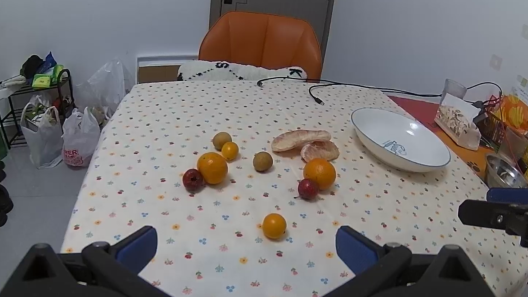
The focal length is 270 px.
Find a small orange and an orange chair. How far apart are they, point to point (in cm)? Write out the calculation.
Small orange: pixel (274, 225), depth: about 26.7 cm
Orange chair: pixel (261, 46), depth: about 103.7 cm
Offset in the image plane: about 54.2 cm
Depth offset = 103.7 - 26.7 = 77.0 cm
Straight-line distance = sqrt(offset in the image plane^2 + depth offset^2) = sqrt(54.2^2 + 77.0^2) = 94.2 cm
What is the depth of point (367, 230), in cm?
29.5
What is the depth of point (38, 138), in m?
1.289
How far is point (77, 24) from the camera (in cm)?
138.5
